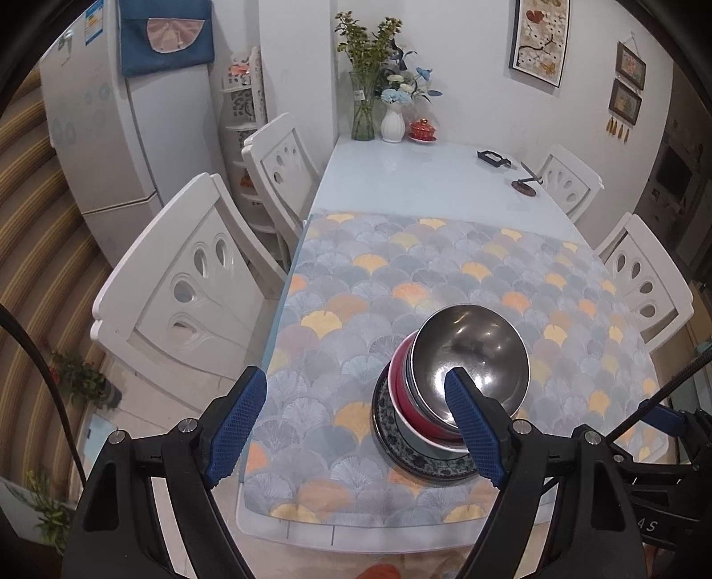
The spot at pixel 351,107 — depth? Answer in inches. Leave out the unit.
35

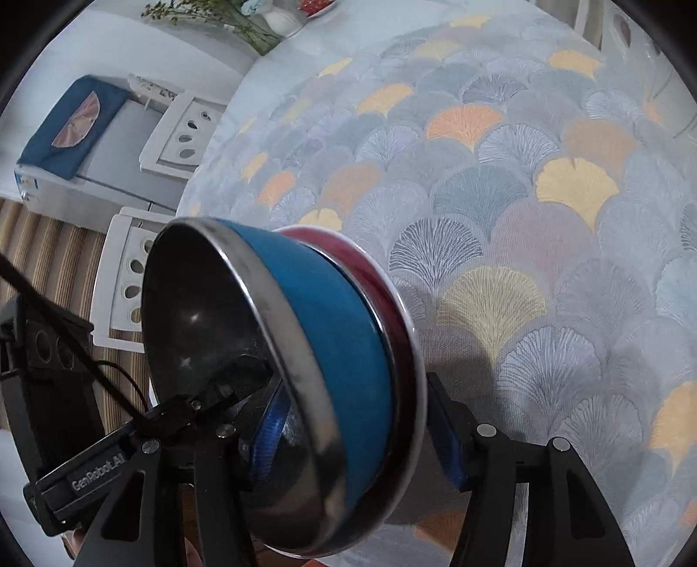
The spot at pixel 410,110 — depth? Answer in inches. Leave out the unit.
6

